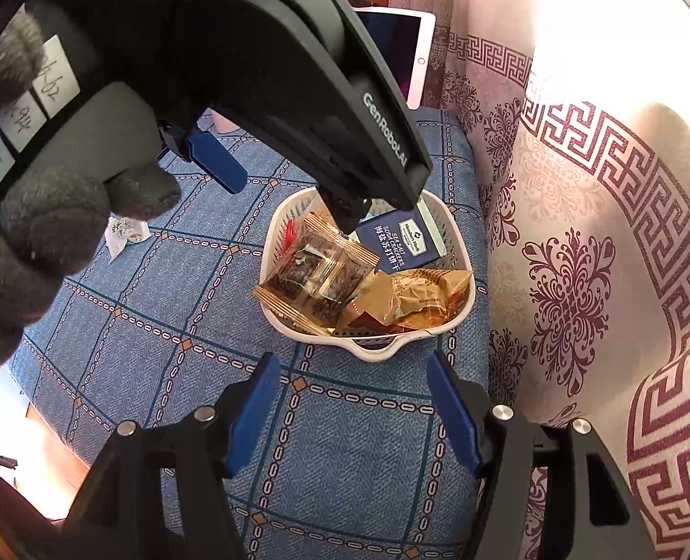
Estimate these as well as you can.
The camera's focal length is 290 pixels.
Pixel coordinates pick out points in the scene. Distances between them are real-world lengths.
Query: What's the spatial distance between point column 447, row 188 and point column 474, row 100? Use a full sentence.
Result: Taking depth into account, point column 447, row 188 and point column 474, row 100 are 7.6 in apart.
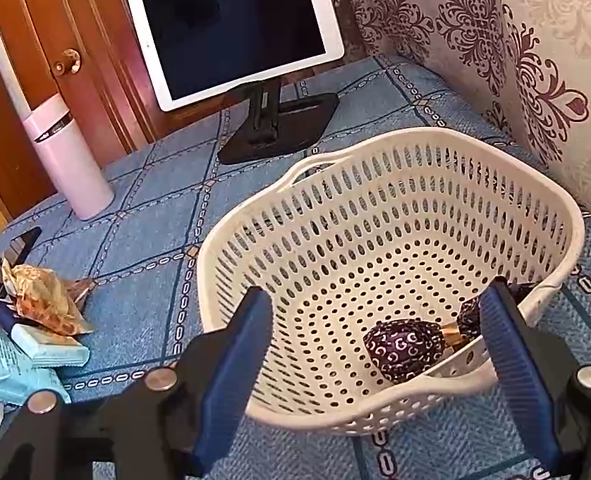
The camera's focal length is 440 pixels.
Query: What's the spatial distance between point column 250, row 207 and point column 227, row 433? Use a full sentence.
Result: Taking depth into account, point column 250, row 207 and point column 227, row 433 are 7.0 in apart.
